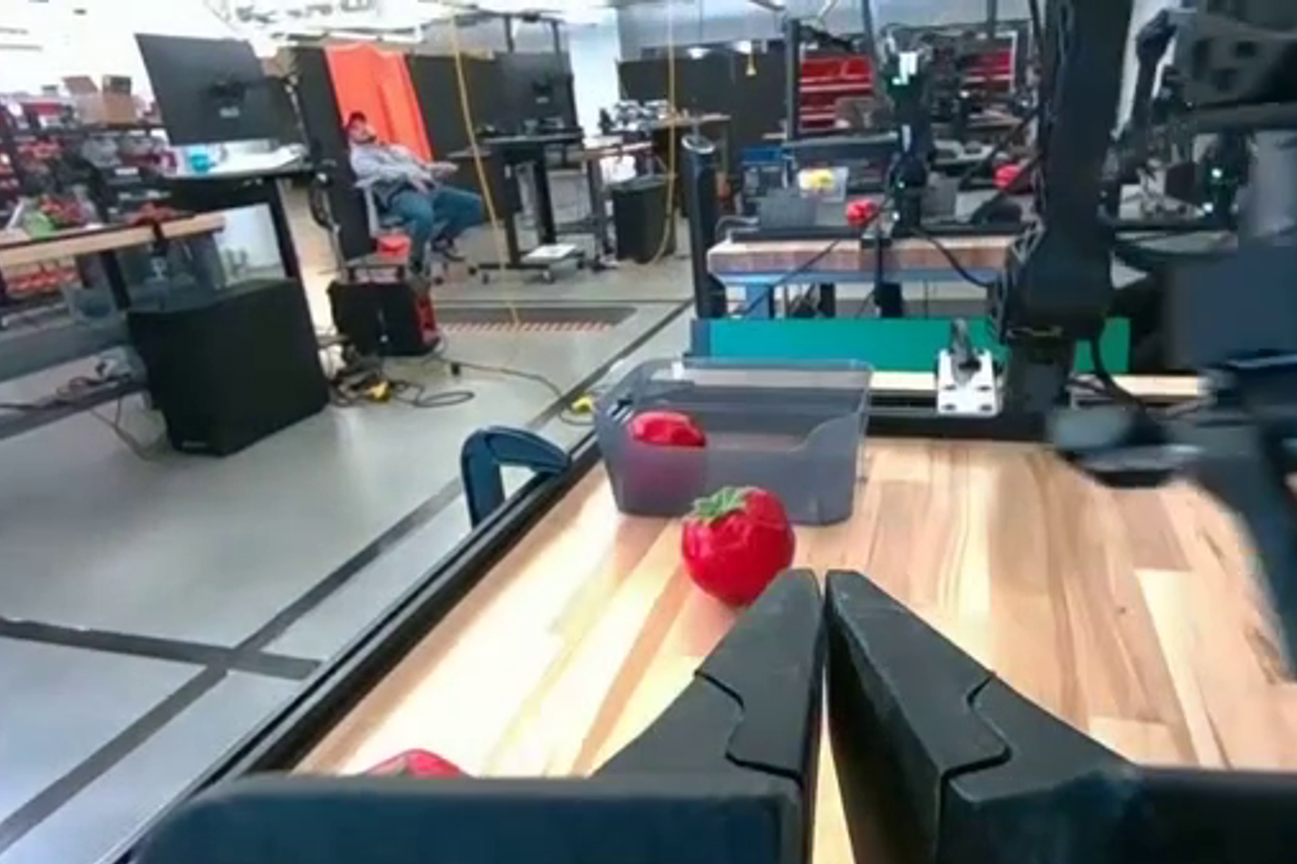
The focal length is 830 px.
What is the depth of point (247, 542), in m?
2.620
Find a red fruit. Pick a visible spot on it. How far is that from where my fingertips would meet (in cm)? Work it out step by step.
Where the fingertips would meet: pixel (828, 613), depth: about 11.0 cm
Red fruit: pixel (736, 526), depth: about 47.6 cm
Ahead = object depth - fingertip depth = 47.6 - 11.0 = 36.6 cm
Right of the fingertips: about -1.8 cm
Down from the fingertips: about 1.4 cm
Straight-line distance = sqrt(ahead^2 + right^2 + down^2) = sqrt(36.6^2 + (-1.8)^2 + 1.4^2) = 36.7 cm
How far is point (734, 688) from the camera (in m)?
0.071
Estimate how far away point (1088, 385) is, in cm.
68.8
